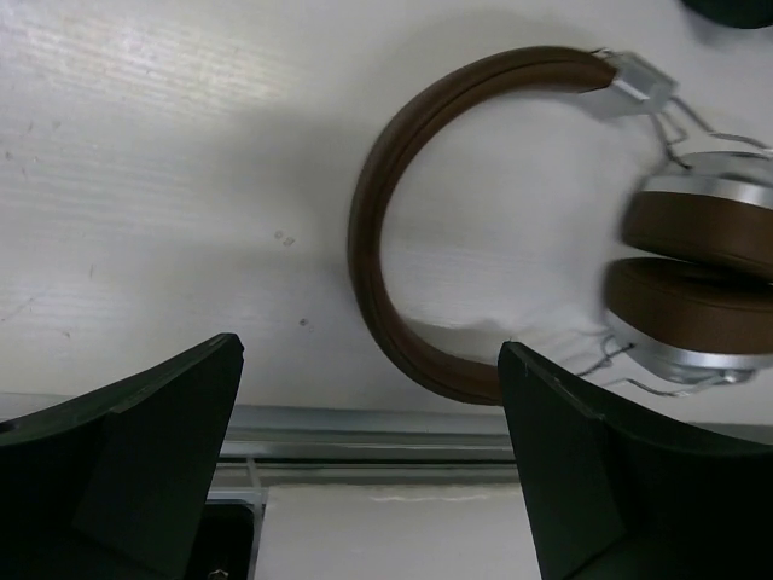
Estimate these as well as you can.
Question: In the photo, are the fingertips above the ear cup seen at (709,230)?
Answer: no

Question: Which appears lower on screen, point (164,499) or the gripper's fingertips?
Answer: point (164,499)

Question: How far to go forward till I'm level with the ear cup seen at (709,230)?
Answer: about 6.4 centimeters

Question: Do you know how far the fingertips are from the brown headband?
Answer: about 12.4 centimeters

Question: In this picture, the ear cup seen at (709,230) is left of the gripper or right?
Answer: right

